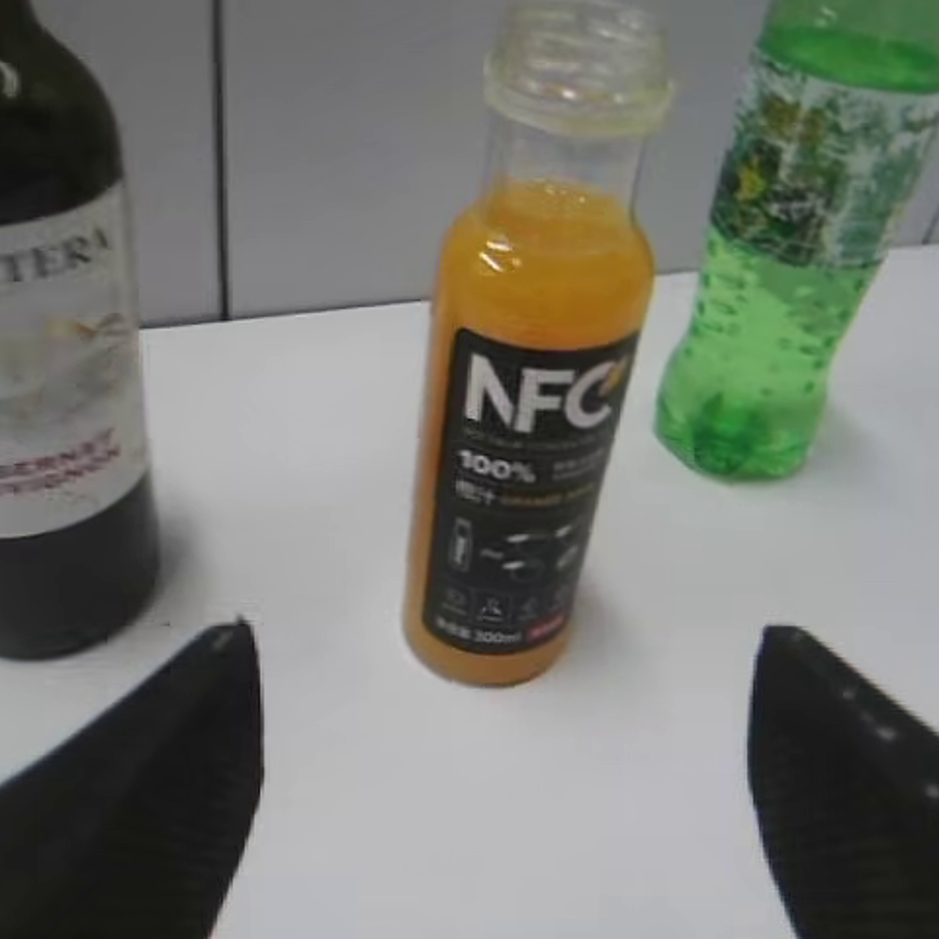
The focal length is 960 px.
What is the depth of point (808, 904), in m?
0.100
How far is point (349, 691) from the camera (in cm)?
27.8
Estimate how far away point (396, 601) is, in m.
0.308
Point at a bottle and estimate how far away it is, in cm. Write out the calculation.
Location: (546, 265)
Opposite edges: (432, 322), (630, 361)
Apparent span = sqrt((630 - 432)**2 + (361 - 322)**2) = 202 px
True span ~ 4.8 cm
Depth = focal length * true span / apparent span = 960 * 4.8 / 202 = 22.8 cm
